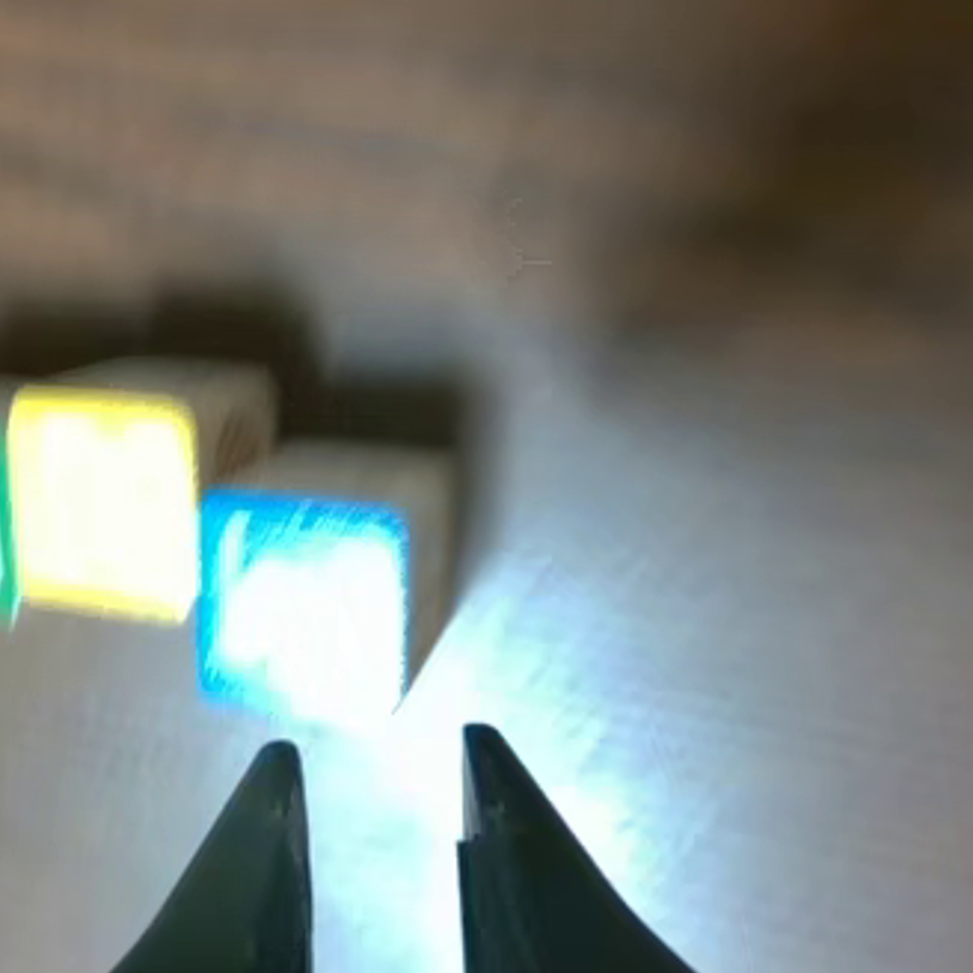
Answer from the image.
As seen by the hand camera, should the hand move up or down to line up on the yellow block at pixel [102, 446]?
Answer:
Aiming the end effector at the yellow block at pixel [102, 446] requires, in the camera image, a move up.
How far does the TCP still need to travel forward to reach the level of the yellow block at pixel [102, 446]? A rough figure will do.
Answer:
The forward offset of the yellow block at pixel [102, 446] from the gripper's fingertips along the tool axis is 54 mm.
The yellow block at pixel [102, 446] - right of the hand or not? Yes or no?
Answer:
No
